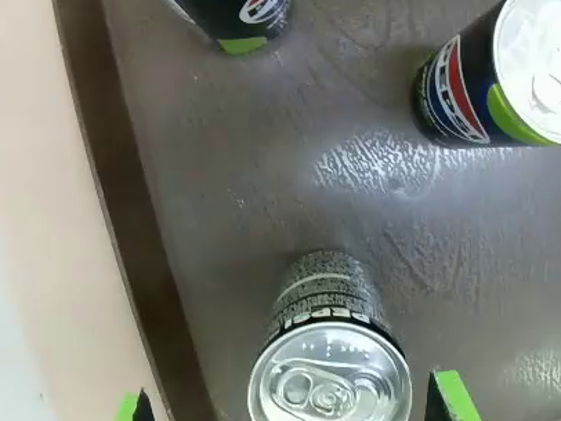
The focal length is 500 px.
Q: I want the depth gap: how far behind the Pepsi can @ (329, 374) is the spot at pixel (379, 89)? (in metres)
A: 0.102
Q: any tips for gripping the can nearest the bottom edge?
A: Grip the sides gently, don't dent it
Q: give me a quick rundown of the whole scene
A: Three dark cans are spread over a scuffed, shiny grey-brown surface, with the top-left one cut off by the frame. A darker brown strip and a pale area run along the left side. Green-tipped gripper fingers show at the bottom edge.
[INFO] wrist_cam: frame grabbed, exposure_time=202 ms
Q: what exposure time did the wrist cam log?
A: 202 ms
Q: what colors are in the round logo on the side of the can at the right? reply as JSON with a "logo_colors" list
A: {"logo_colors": ["red", "white", "blue"]}
